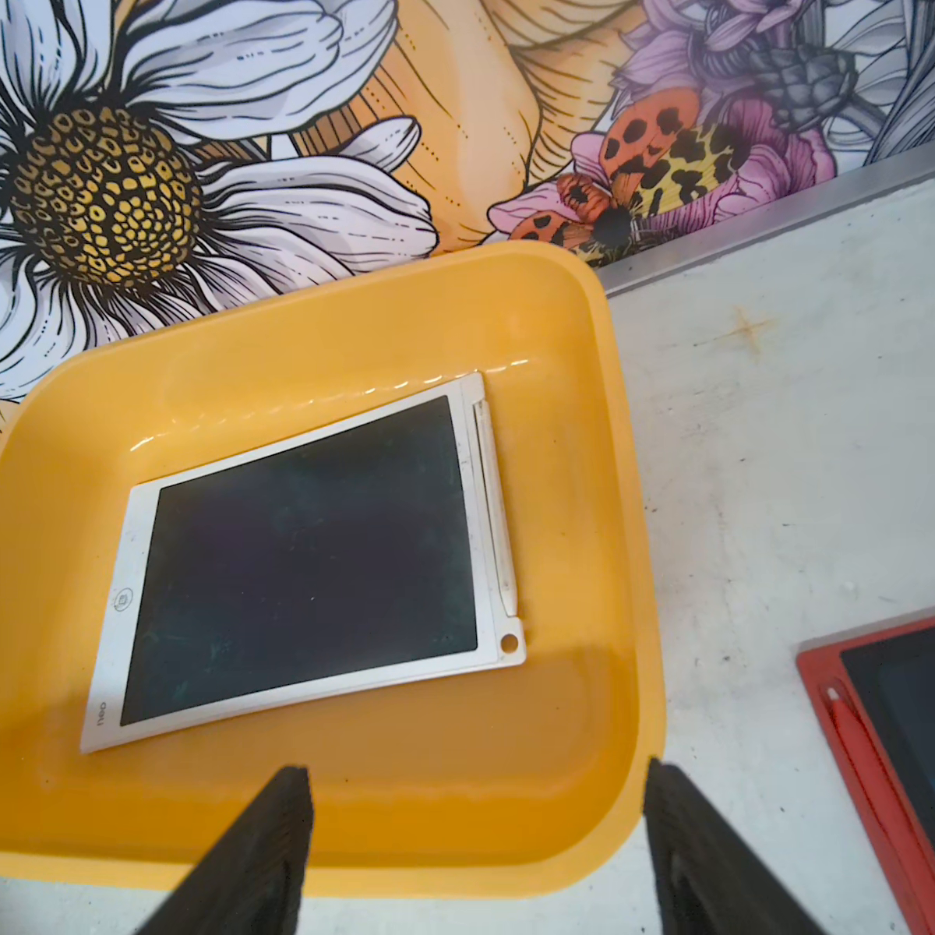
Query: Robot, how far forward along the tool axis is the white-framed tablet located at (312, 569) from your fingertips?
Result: About 180 mm along the axis.
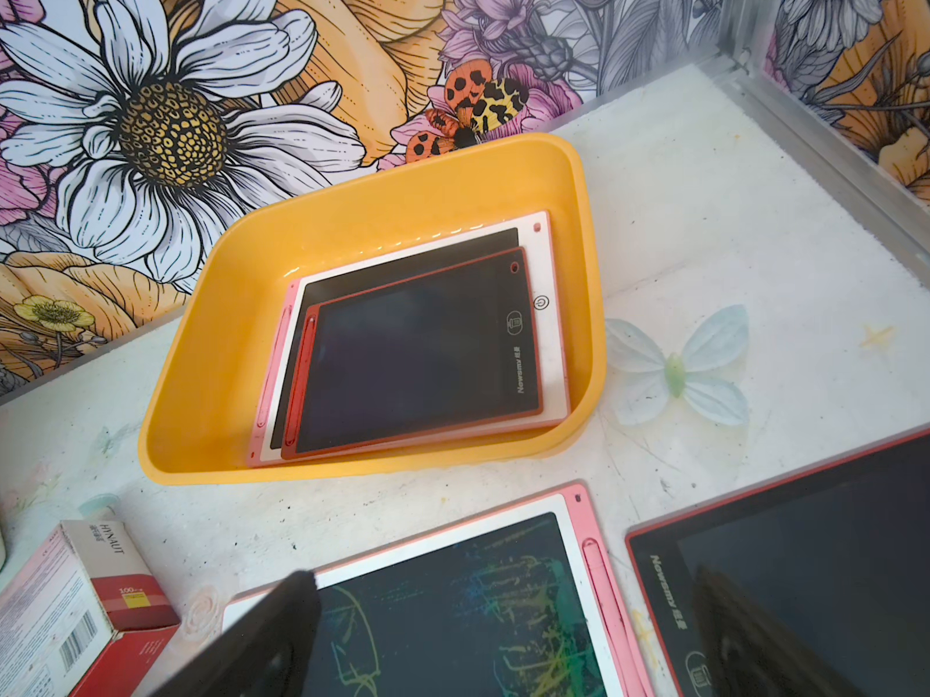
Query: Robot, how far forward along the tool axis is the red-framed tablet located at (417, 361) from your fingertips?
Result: About 237 mm along the axis.
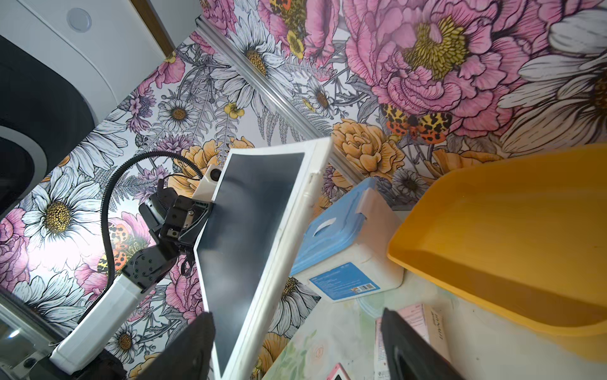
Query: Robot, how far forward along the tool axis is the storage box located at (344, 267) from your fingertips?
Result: About 328 mm along the axis.
